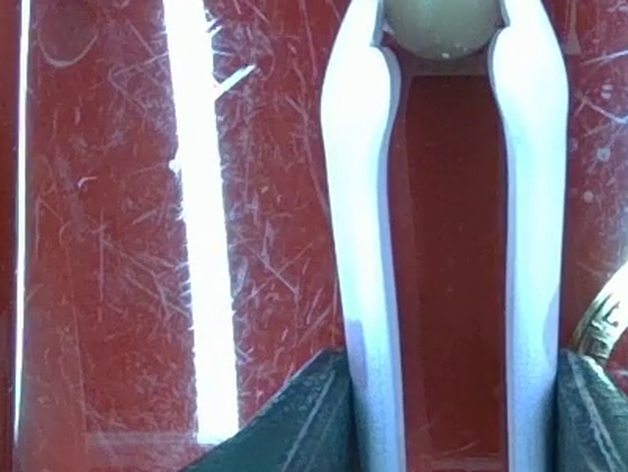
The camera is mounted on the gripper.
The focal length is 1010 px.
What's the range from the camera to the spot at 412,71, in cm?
approximately 14 cm
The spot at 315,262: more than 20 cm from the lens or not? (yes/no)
no
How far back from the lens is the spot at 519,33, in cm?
approximately 12 cm
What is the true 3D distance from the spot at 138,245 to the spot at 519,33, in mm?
approximately 66 mm
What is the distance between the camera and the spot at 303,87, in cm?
approximately 15 cm
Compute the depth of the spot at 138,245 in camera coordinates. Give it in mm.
approximately 157 mm
